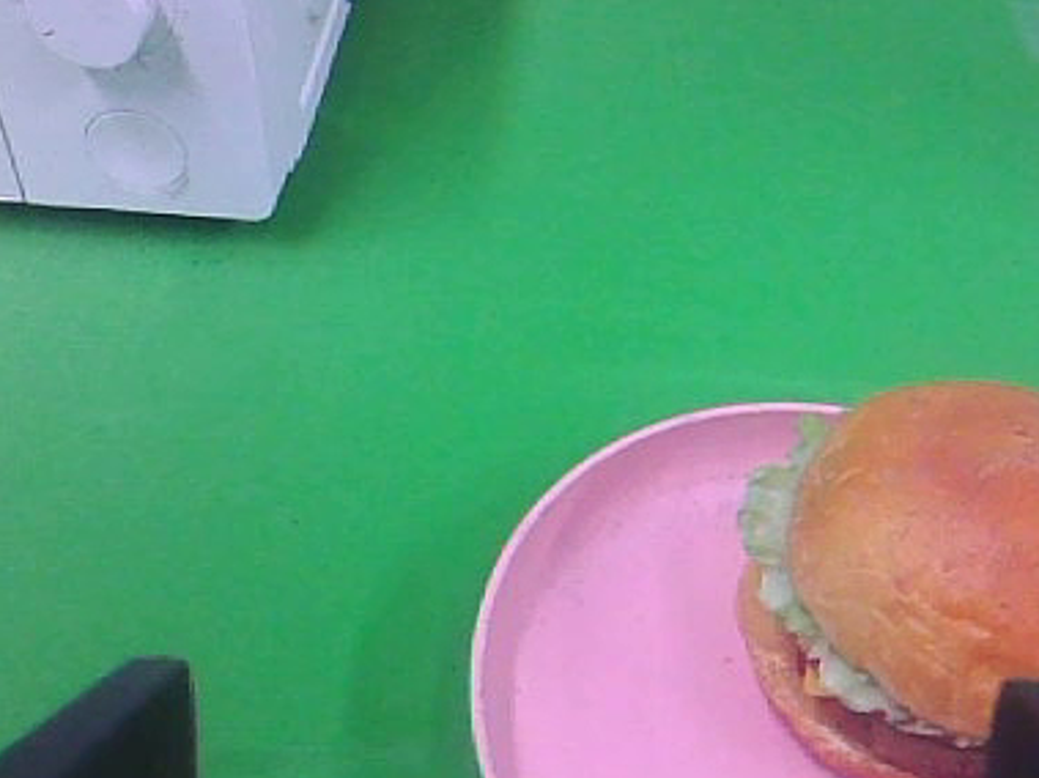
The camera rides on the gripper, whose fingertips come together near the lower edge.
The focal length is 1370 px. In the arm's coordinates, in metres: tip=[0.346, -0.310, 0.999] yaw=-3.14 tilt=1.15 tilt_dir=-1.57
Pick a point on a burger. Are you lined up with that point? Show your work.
Burger: pixel (974, 557)
Going straight down, the gripper lands: below the picture
Offset right in the picture ~ 0.092 m
Offset up in the picture ~ 0.141 m
Picture right, in the arm's axes = (cos(yaw), sin(yaw)) = (cos(-3.14), sin(-3.14)) = (-1.000, -0.002)
Picture up, in the arm's axes = (-sin(yaw), cos(yaw)) = (0.002, -1.000)
Move = offset right * picture right + offset up * picture up = 0.092 * (-1.000, -0.002) + 0.141 * (0.002, -1.000) = (-0.092, -0.141) m
Target = tip + move = (0.346, -0.310) + (-0.092, -0.141) = (0.254, -0.451) m
Distance to move = sqrt((-0.092)**2 + (-0.141)**2) = 0.168 m
Lined up (within 0.02 m)? 0.168 >= 0.02, so no
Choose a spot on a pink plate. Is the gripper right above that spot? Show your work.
Pink plate: pixel (634, 732)
Going straight down, the gripper lands: below the picture
Offset right in the picture ~ 0.014 m
Offset up in the picture ~ 0.145 m
Picture right, in the arm's axes = (cos(yaw), sin(yaw)) = (cos(-3.14), sin(-3.14)) = (-1.000, -0.002)
Picture up, in the arm's axes = (-sin(yaw), cos(yaw)) = (0.002, -1.000)
Move = offset right * picture right + offset up * picture up = 0.014 * (-1.000, -0.002) + 0.145 * (0.002, -1.000) = (-0.014, -0.145) m
Target = tip + move = (0.346, -0.310) + (-0.014, -0.145) = (0.332, -0.455) m
Distance to move = sqrt((-0.014)**2 + (-0.145)**2) = 0.146 m
Lined up (within 0.02 m)? 0.146 >= 0.02, so no
